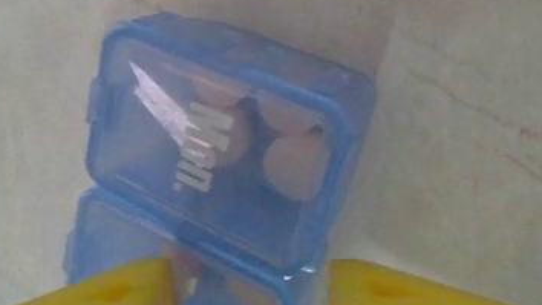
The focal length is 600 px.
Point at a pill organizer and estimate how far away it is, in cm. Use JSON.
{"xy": [228, 132], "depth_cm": 8.4}
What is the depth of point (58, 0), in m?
0.12
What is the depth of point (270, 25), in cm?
10.2
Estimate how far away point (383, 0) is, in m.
0.09
